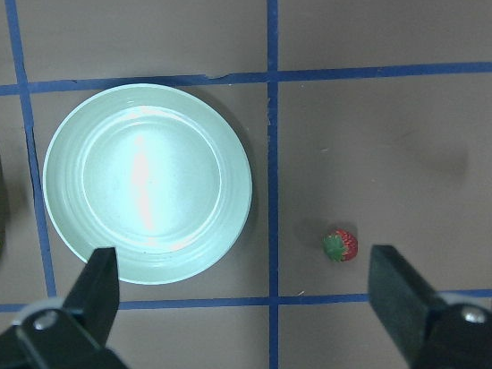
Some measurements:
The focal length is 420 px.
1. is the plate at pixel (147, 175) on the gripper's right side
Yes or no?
no
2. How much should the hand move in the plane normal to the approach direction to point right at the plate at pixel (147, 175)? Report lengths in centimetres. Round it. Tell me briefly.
Move 8 cm left and 4 cm down.
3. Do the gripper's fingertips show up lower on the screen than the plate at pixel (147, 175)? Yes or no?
Yes.
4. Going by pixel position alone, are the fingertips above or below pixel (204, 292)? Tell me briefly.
In the image, the fingertips are above pixel (204, 292).
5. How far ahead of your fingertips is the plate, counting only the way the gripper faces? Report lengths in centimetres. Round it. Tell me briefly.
About 25 cm.
